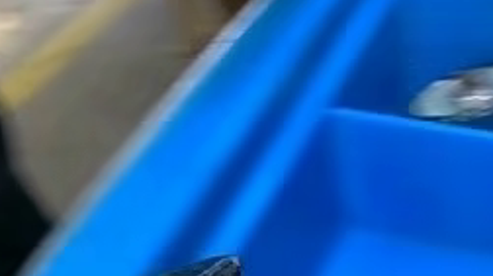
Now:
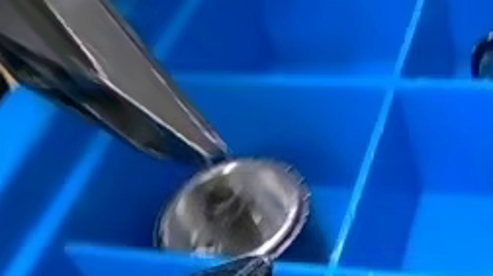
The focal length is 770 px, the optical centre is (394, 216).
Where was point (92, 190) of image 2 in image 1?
out of view
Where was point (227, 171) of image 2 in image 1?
out of view
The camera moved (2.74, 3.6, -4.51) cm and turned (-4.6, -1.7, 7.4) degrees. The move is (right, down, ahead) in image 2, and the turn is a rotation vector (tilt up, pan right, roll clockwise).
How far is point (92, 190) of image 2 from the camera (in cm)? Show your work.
In image 1: out of view, so can't triangulate
Estimated depth ≈ 14.9 cm
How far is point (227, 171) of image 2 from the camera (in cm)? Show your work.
In image 1: out of view, so can't triangulate
Estimated depth ≈ 16.7 cm
